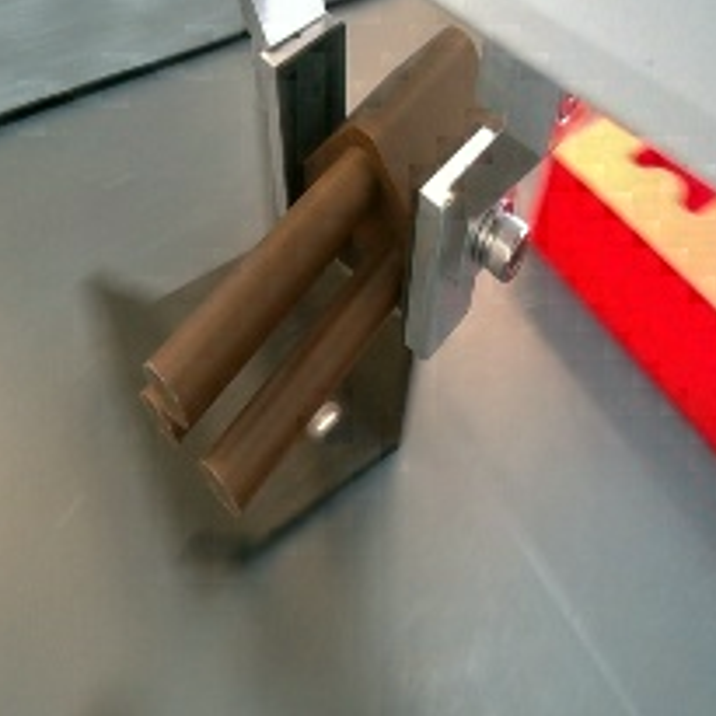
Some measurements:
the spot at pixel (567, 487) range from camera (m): 0.255
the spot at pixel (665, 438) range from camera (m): 0.269
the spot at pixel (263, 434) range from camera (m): 0.118
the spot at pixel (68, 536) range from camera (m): 0.233
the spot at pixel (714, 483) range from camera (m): 0.259
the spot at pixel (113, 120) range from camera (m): 0.365
